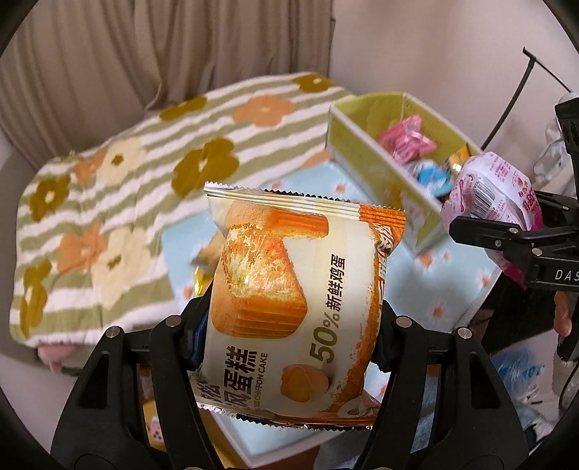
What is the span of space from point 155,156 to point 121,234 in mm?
394

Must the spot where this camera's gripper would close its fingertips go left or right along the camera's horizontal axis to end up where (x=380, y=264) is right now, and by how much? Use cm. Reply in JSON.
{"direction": "right", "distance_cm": 3.8}

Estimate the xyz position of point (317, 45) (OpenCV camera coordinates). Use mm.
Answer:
(167, -1077, 1032)

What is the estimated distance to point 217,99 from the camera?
3.303 feet

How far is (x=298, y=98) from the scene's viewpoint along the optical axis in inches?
39.70

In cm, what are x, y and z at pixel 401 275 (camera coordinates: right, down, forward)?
(19.1, 9.2, 33.9)

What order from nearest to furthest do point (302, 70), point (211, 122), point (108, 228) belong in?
1. point (108, 228)
2. point (211, 122)
3. point (302, 70)

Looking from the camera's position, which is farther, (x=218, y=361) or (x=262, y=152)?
(x=262, y=152)

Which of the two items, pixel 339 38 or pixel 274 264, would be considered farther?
pixel 339 38

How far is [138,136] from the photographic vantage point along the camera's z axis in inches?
34.03

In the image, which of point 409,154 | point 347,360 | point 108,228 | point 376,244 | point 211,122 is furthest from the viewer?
point 211,122

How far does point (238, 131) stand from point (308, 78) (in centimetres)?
64.1

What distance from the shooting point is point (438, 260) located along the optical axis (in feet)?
1.141

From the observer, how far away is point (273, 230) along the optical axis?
8.8 centimetres

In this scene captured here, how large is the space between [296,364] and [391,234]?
7.2 centimetres

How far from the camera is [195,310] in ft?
0.276

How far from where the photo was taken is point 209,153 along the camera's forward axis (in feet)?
2.602

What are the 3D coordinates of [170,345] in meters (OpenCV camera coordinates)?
(-0.042, 0.044, 0.061)

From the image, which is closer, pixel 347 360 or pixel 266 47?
pixel 347 360

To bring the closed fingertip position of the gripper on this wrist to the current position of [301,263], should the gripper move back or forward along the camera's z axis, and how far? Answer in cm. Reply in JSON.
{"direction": "back", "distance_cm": 4.8}

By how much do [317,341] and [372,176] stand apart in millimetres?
355

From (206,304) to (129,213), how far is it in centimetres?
76.9

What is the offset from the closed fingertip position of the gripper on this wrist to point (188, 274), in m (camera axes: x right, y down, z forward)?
(-0.175, 0.055, 0.218)

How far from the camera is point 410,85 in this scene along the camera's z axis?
79.4 centimetres

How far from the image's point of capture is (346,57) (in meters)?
1.022

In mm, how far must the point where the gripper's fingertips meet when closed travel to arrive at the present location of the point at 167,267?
318

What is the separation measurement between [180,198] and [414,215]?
0.658m
